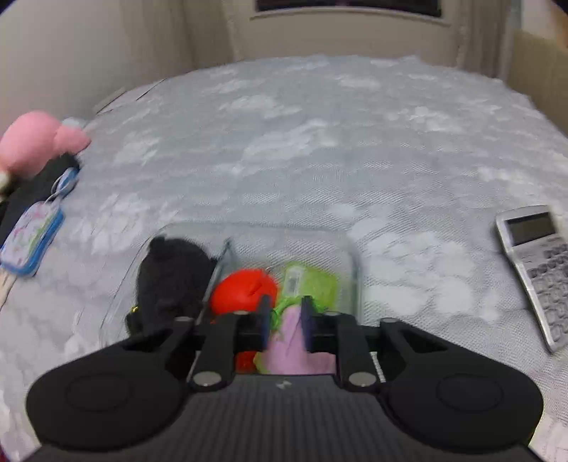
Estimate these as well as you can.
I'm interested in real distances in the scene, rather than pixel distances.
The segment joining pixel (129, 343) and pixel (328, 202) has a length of 0.267 m.
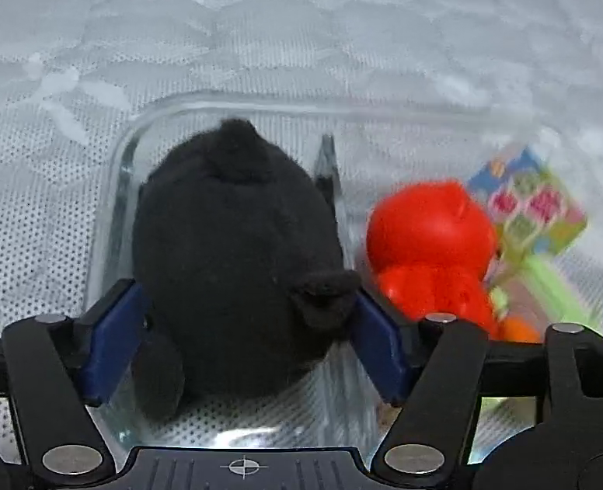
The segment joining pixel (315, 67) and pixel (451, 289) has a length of 0.168 m.
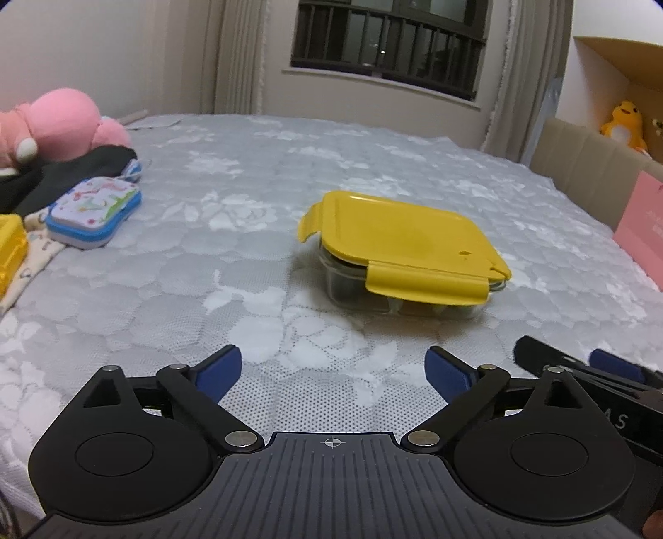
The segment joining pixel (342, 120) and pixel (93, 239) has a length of 2.007 m.
